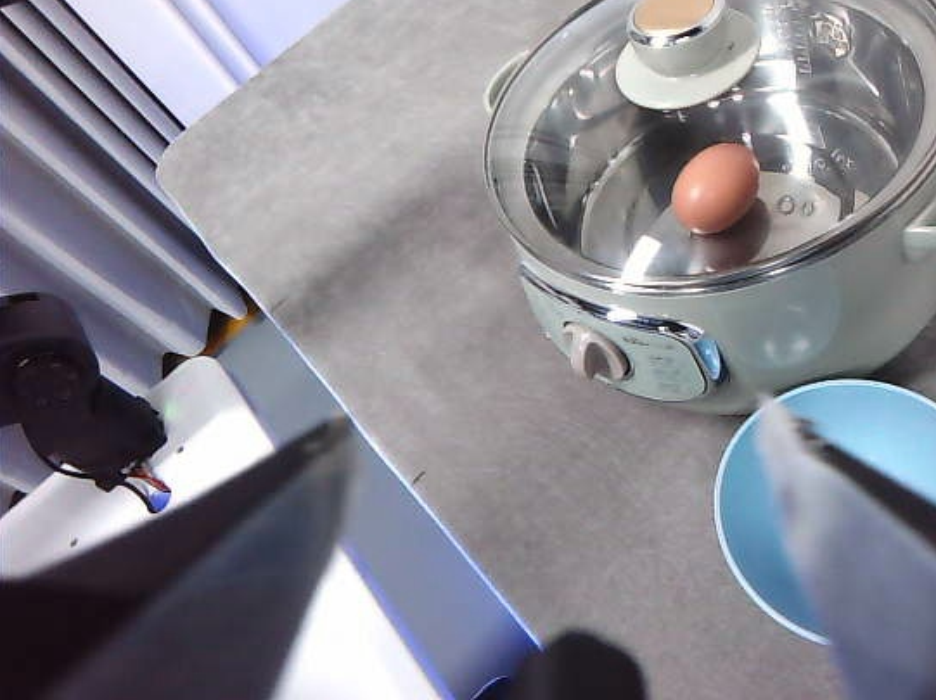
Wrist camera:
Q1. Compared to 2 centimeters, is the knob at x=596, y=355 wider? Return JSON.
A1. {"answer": true}

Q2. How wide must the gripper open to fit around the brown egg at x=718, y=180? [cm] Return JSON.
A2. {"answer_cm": 5.4}

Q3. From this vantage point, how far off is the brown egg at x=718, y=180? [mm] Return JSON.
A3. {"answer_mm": 429}

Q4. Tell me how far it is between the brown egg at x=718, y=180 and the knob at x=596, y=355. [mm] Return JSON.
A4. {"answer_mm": 124}

